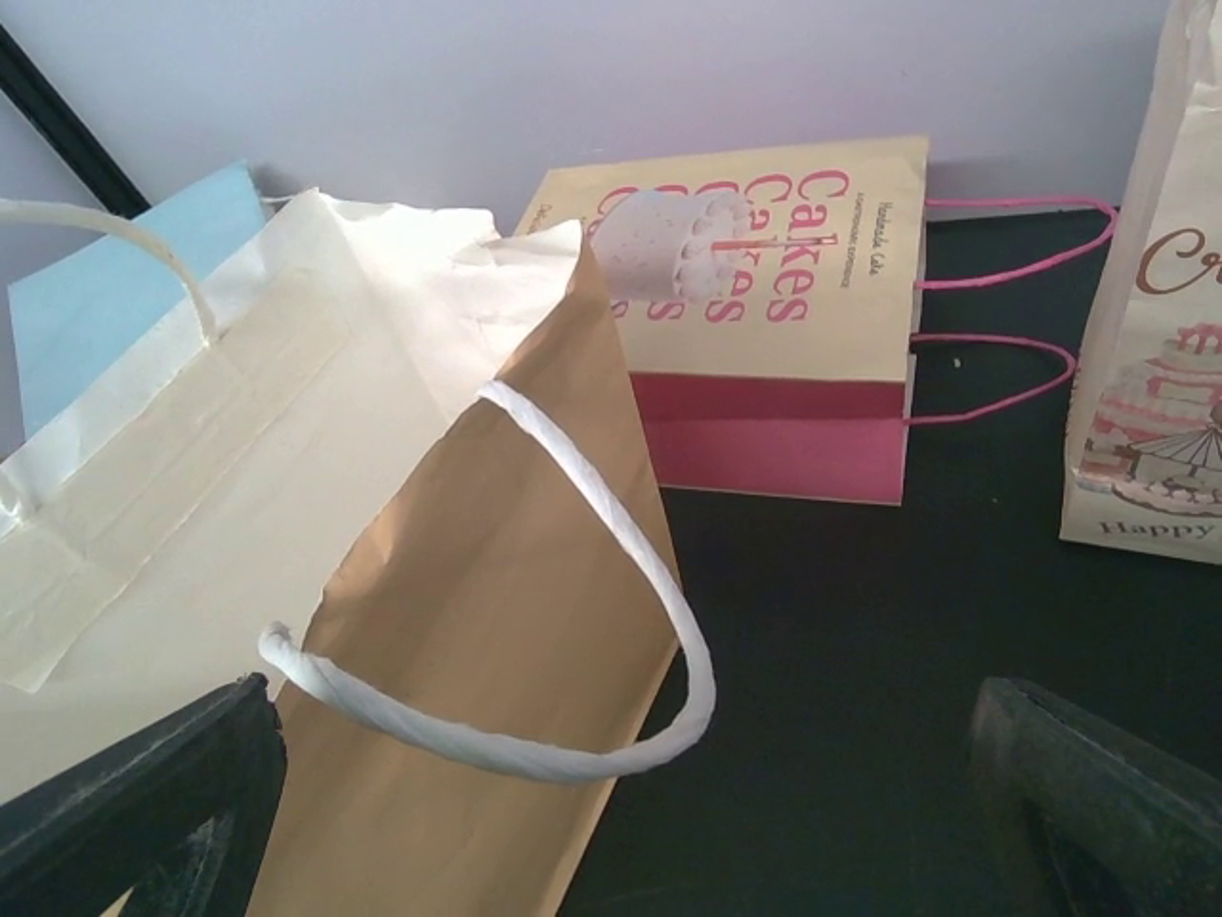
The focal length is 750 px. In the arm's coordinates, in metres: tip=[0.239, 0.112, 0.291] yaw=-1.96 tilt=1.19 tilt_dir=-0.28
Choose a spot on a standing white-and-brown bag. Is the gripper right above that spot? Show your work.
Standing white-and-brown bag: pixel (478, 650)
Going straight down, the gripper lands at: (634, 735)
Gap right in the image: about -0.067 m
Gap up in the image: about 0.064 m
Image right, in the arm's axes = (cos(yaw), sin(yaw)) = (cos(-1.96), sin(-1.96)) = (-0.379, -0.925)
Image up, in the arm's axes = (-sin(yaw), cos(yaw)) = (0.925, -0.379)
Move = gap right * image right + gap up * image up = -0.067 * (-0.379, -0.925) + 0.064 * (0.925, -0.379) = (0.085, 0.038) m
Target = tip + move = (0.239, 0.112) + (0.085, 0.038) = (0.324, 0.150) m
Length of the move = sqrt(0.085^2 + 0.038^2) = 0.093 m
Lined up (within 0.02 m)? 0.093 >= 0.02, so no
